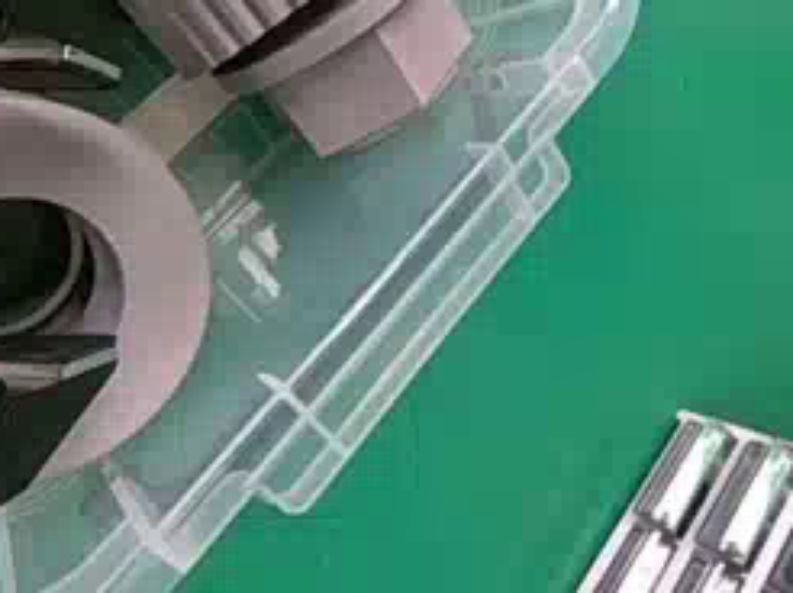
- depth reading for the hexagonal nut @ column 385, row 78: 24.2 cm
- length of the hexagonal nut @ column 385, row 78: 7.3 cm
- width (the hexagonal nut @ column 385, row 78): 3.2 cm
